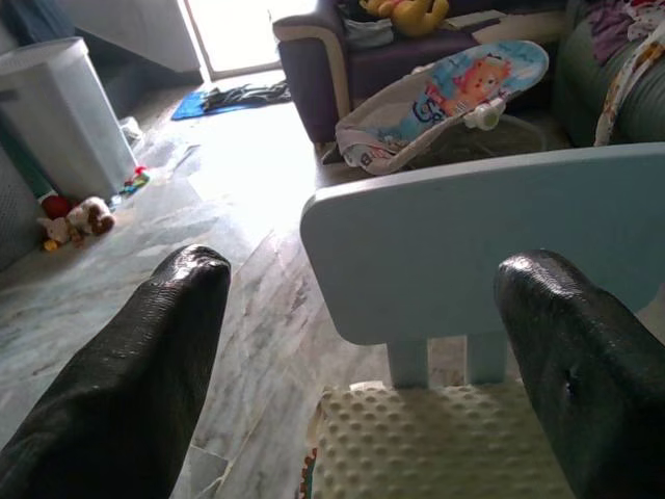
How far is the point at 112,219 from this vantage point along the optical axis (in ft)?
5.228

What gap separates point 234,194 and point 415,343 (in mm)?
1264

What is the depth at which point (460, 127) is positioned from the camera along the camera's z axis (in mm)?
1221

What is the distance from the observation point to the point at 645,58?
0.998 metres

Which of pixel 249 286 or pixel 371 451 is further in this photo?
pixel 249 286

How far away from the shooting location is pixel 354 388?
1.719 feet

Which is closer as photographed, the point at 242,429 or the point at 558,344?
the point at 558,344

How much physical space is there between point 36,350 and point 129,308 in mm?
1408

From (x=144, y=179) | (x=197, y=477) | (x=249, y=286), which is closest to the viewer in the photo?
(x=197, y=477)

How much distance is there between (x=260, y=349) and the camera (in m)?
1.077

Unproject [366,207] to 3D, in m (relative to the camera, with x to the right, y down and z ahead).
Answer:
(0.028, -0.040, 0.396)

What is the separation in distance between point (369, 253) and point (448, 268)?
0.083 metres

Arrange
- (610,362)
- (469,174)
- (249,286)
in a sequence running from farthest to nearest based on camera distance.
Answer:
(249,286) > (469,174) > (610,362)

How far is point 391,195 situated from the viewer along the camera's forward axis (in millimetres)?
391

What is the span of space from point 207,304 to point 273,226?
4.505 feet

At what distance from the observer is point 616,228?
0.406m

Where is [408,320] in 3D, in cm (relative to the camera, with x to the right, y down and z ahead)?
(7.9, 7.7, 46.7)

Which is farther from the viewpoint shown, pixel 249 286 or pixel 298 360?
pixel 249 286

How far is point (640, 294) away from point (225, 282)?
19.50 inches

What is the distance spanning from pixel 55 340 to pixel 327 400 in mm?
1065

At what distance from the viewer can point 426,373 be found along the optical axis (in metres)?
0.514

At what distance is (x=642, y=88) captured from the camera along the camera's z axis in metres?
0.994

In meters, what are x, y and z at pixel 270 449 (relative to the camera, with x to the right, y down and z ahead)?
(-0.139, 0.420, 0.894)
